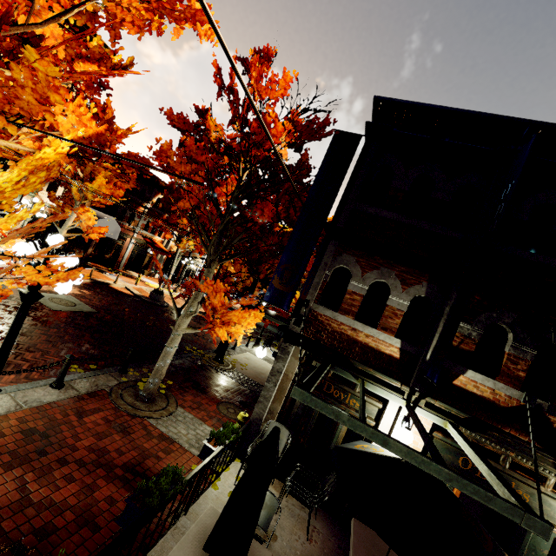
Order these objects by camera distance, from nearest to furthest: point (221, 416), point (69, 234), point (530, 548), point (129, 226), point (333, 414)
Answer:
point (333, 414) < point (530, 548) < point (221, 416) < point (69, 234) < point (129, 226)

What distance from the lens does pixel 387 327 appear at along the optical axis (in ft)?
21.4

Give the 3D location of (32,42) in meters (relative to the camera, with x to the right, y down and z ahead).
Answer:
(-3.67, -3.53, 4.16)

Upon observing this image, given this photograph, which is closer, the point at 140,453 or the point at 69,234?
the point at 140,453

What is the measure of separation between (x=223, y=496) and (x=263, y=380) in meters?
7.54

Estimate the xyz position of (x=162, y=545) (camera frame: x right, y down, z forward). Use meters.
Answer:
(-1.77, 4.12, 4.29)

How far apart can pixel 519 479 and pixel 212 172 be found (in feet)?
33.3

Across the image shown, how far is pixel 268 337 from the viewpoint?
20172mm

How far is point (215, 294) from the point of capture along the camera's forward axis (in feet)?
21.0

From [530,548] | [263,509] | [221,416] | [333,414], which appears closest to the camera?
[333,414]

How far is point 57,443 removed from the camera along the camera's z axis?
208 inches

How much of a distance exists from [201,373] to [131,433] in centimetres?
474

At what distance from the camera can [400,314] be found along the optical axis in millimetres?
6492

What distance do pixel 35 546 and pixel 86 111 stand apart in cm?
630

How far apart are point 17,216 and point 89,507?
4.70 meters

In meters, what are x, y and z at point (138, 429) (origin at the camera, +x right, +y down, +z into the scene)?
(-3.29, 3.57, 6.55)

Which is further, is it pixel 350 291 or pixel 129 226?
pixel 129 226

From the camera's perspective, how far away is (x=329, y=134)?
676 centimetres

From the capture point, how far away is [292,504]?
246 inches

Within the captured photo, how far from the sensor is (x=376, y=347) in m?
6.53

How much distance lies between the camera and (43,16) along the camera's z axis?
3.30 meters

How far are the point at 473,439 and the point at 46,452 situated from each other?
8.35 metres
